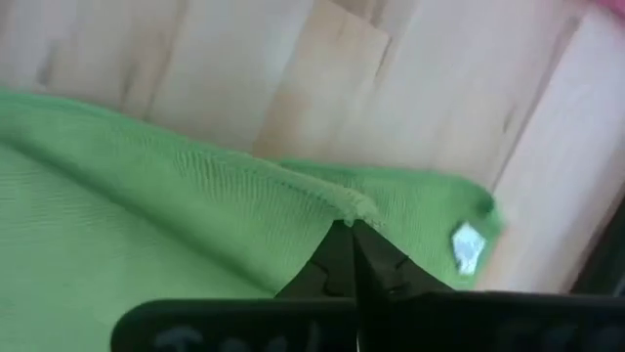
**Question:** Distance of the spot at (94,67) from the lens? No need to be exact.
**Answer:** 12 cm.

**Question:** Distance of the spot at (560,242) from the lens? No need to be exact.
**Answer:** 20 cm.

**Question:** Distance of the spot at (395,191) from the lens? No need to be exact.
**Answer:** 16 cm.

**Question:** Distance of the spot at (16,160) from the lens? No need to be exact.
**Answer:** 12 cm.

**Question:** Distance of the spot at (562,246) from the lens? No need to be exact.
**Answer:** 20 cm.

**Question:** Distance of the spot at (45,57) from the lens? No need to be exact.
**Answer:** 12 cm.

